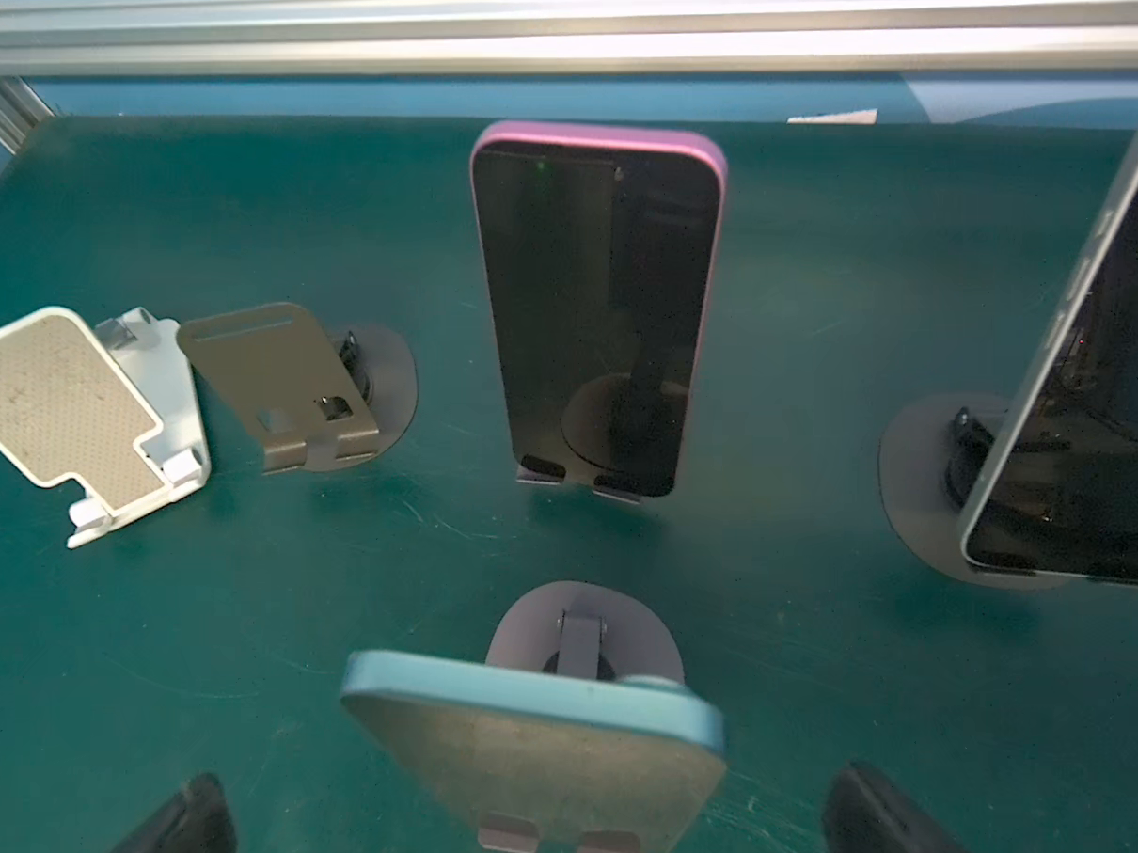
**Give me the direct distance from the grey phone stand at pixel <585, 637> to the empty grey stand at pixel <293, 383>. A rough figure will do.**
16 centimeters or so.

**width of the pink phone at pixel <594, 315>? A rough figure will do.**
My estimate is 7 centimeters.

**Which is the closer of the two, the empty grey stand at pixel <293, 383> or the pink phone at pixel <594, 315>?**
The pink phone is in front.

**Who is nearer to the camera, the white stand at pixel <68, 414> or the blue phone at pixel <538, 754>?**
I'd say the blue phone.

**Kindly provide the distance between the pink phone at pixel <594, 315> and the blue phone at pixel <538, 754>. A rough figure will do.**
About 13 centimeters.

